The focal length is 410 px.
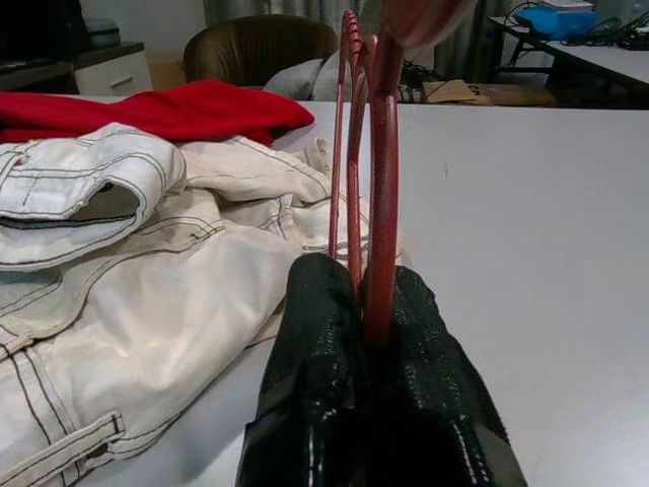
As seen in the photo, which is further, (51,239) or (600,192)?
(600,192)

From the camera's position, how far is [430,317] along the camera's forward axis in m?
0.069

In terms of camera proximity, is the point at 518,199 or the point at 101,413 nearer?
the point at 101,413

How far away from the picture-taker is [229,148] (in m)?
0.404

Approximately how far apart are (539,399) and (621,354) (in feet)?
0.210

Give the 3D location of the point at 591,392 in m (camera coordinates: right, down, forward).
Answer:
(0.136, 0.076, 0.207)

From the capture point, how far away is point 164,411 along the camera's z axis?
18.4 centimetres

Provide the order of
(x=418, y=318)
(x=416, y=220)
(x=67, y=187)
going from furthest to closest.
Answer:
(x=416, y=220) → (x=67, y=187) → (x=418, y=318)

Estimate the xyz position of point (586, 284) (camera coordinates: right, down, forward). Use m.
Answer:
(0.180, 0.029, 0.277)

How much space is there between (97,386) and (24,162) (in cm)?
15.5

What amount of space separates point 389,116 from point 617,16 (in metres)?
1.619

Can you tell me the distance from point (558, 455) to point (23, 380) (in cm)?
22.4

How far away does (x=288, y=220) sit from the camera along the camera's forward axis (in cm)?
31.1

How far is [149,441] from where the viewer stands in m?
0.185

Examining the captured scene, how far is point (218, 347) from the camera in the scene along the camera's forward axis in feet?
0.641

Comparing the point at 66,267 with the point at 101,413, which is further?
the point at 66,267

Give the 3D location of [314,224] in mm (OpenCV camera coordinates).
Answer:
(-6, -14, 321)

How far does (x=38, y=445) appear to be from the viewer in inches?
5.99

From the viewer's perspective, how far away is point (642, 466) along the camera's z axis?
17.6 cm

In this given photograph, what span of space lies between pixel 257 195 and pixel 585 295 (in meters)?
0.251

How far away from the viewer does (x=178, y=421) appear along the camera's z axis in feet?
0.636

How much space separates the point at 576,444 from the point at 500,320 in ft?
0.261

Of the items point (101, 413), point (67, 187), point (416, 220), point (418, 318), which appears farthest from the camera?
point (416, 220)
